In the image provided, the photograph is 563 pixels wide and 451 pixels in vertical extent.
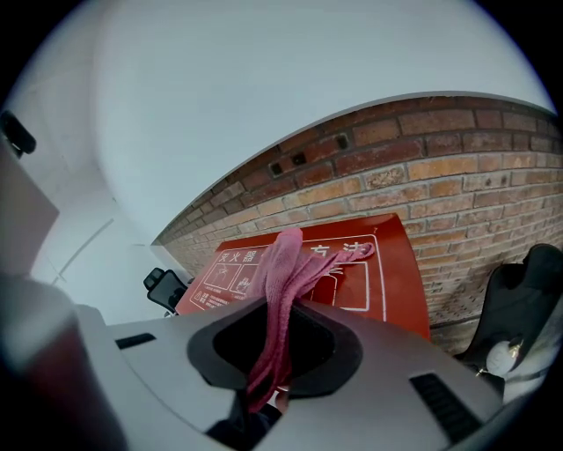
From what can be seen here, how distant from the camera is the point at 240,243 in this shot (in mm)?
268

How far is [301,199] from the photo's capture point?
0.420m

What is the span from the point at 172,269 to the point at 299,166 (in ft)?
8.199

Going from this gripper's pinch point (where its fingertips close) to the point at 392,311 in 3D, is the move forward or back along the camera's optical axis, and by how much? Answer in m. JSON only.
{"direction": "back", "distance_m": 0.032}

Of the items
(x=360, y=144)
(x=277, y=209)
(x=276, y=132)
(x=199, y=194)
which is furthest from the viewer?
(x=277, y=209)

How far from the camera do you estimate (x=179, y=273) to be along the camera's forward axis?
6.277 ft

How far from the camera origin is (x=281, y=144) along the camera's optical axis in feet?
1.085

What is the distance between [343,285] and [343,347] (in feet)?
0.285

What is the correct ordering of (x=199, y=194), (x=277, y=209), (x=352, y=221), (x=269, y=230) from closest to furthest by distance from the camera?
1. (x=352, y=221)
2. (x=199, y=194)
3. (x=277, y=209)
4. (x=269, y=230)

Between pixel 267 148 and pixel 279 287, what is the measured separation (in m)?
0.245

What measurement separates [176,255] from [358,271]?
226.1 centimetres

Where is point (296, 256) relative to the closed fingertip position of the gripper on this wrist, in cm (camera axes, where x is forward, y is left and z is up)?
(0.7, -2.2, 3.2)

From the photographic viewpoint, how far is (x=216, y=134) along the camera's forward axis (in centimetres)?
23.4

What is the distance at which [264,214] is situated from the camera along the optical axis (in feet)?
1.715

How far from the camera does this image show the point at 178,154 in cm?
30.5

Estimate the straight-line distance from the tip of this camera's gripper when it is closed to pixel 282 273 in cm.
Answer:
2.2

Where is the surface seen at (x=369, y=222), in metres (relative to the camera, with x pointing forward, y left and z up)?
(0.146, -0.113, 0.013)

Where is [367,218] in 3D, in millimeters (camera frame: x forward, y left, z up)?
(152, -115, 19)

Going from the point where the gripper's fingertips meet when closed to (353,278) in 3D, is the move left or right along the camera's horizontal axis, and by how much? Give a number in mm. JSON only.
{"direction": "right", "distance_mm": 81}

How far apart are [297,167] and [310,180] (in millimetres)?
52

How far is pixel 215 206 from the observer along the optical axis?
613mm

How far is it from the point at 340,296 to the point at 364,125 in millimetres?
356

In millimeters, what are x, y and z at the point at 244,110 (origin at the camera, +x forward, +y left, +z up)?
(187, 60, 222)

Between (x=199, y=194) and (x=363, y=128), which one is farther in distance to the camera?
(x=199, y=194)

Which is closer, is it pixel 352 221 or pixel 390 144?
pixel 352 221

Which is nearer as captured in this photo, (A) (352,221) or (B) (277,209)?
(A) (352,221)

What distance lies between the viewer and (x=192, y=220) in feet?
2.614
